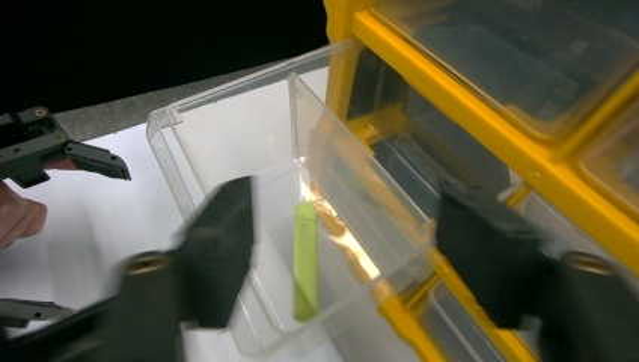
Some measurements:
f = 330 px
- Report the depth value at the point at [392, 107]. Round it.
- about 0.23 m
- Is the point at [422, 68] in excess of 0.1 m from the lens?
- yes
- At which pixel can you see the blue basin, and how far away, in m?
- The camera can't see the blue basin from here.
- How far away does the pulled-out drawer at [226, 142] sit from the point where this was shot? Round it.
- about 0.18 m
